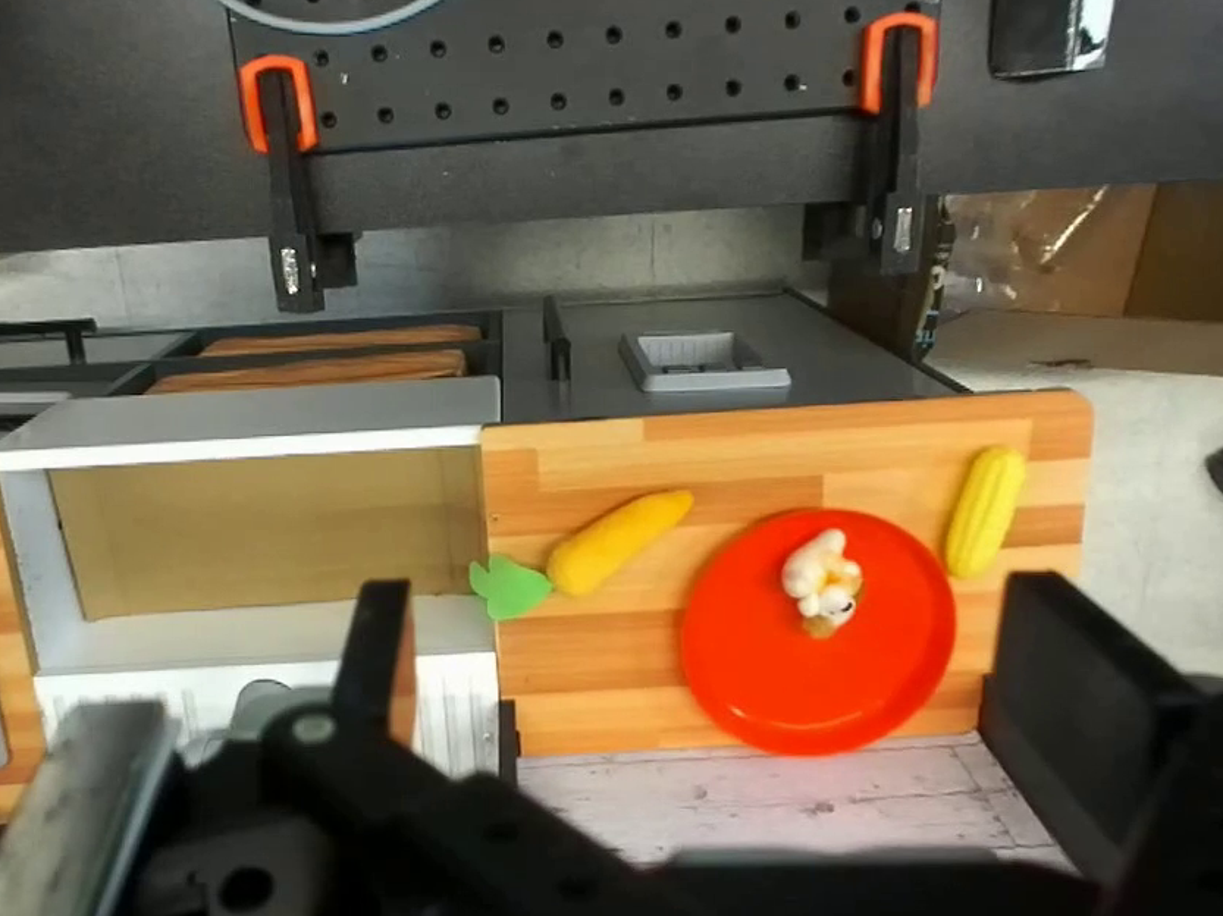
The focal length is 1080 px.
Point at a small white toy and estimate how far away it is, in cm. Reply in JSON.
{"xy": [819, 579], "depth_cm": 68.0}
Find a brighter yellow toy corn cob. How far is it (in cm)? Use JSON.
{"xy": [984, 510], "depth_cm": 68.5}
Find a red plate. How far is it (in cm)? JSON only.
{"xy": [762, 687], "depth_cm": 75.5}
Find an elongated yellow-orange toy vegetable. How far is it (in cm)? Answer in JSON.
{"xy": [620, 539], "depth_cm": 70.6}
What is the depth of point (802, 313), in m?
1.04
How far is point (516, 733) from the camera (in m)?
0.78
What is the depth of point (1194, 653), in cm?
141.7
